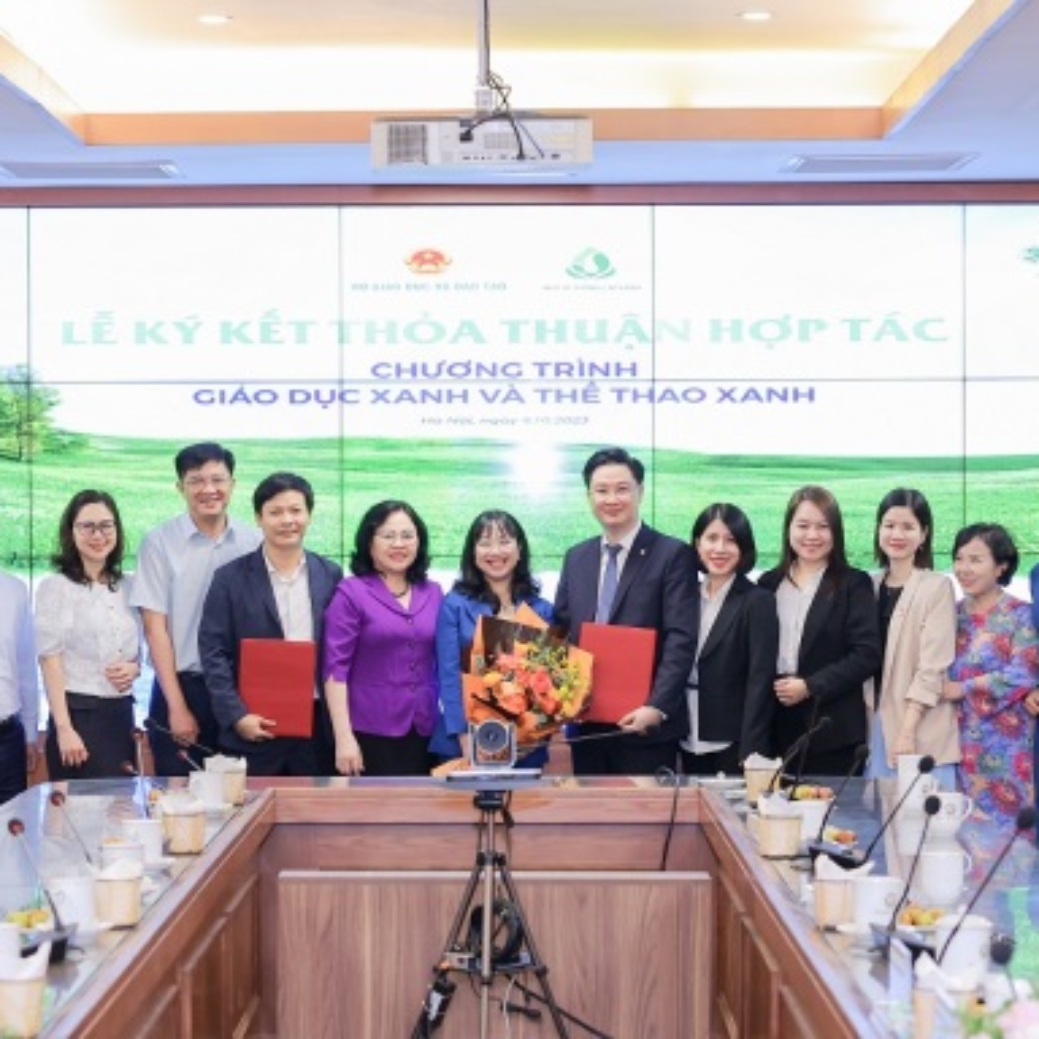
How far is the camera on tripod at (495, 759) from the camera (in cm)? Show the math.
Edges: (452, 773), (541, 773)
True span parallel to the image plane ≈ 23.0 cm
Span in the image = 541 - 452 = 89 px
Focal length ≈ 2170 px
Distance from the camera = focal length × true span / span in the image = 2170 × 23.0 / 89 = 560.8 cm
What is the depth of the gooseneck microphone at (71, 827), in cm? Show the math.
Edges: (55, 784), (90, 867)
True span parallel to the image plane ≈ 21.4 cm
Span in the image = √((90 - 55)² + (867 - 784)²) = 90 px
Distance from the camera = focal length × true span / span in the image = 2170 × 21.4 / 90 = 516.0 cm
